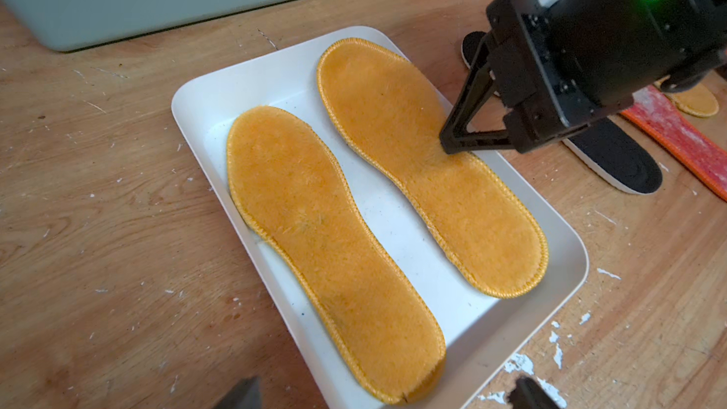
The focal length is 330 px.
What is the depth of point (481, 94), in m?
0.219
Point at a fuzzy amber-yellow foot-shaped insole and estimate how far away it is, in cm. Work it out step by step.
Location: (382, 102)
Edge pixels: (331, 47), (537, 283)
Span in the image = sqrt((537 - 331)^2 + (283 - 47)^2) = 313 px
True span ≈ 24.5 cm
Depth = focal length * true span / span in the image = 330 * 24.5 / 313 = 25.8 cm
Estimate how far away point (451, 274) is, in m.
0.242
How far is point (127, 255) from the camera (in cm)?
21.8
